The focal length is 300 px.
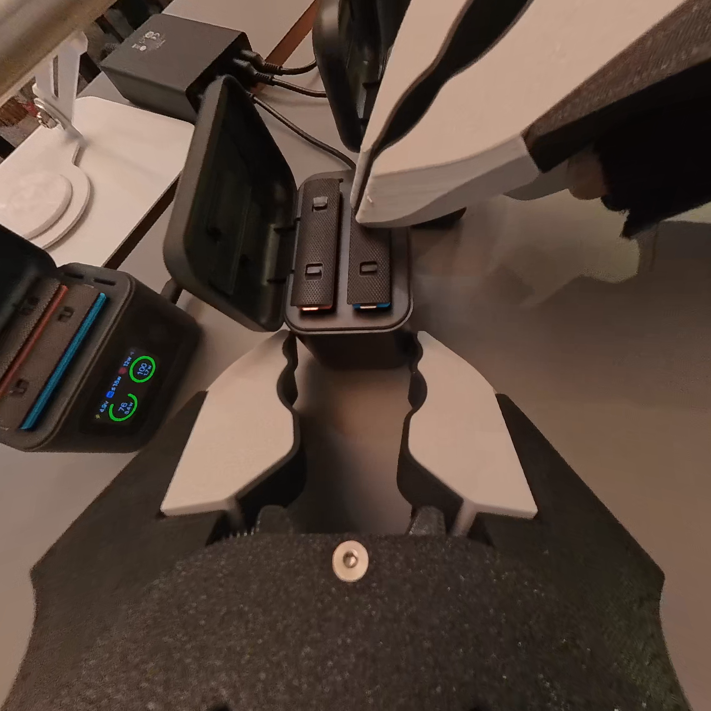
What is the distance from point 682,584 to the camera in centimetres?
10.5

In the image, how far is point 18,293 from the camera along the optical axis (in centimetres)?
12.7

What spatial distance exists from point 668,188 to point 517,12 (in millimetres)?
54

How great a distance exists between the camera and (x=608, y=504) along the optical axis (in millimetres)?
116

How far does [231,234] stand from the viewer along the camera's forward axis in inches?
3.87

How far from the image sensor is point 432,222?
0.539 feet

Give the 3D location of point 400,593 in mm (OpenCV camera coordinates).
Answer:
(7, 36, 45)

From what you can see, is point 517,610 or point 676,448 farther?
point 676,448

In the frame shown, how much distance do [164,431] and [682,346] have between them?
0.658ft

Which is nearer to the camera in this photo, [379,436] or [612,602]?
[612,602]

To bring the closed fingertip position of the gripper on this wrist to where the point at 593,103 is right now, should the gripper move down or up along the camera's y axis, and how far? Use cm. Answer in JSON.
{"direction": "up", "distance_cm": 3.4}

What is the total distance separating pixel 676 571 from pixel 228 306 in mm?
181

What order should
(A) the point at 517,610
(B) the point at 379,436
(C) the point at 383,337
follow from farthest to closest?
(B) the point at 379,436, (C) the point at 383,337, (A) the point at 517,610

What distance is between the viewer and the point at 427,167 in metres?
0.075

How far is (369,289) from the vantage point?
100 mm

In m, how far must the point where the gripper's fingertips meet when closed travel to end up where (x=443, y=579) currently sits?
0.107

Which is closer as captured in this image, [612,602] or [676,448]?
[612,602]

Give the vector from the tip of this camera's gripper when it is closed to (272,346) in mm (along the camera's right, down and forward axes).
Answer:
(-30, 6, -32)

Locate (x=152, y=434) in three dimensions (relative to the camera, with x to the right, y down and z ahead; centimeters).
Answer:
(-10.2, 3.9, 14.9)

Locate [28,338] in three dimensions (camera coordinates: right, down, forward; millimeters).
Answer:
(-128, -7, 117)

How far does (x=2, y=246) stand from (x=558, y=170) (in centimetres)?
20.1

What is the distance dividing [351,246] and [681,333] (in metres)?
0.151

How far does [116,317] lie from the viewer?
12.0 centimetres

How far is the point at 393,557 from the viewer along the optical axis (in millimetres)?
49

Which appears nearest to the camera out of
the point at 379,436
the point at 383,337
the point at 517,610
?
the point at 517,610

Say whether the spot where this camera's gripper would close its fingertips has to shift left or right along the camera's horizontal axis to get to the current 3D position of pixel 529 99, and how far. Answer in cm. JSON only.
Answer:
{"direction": "right", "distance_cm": 3.5}
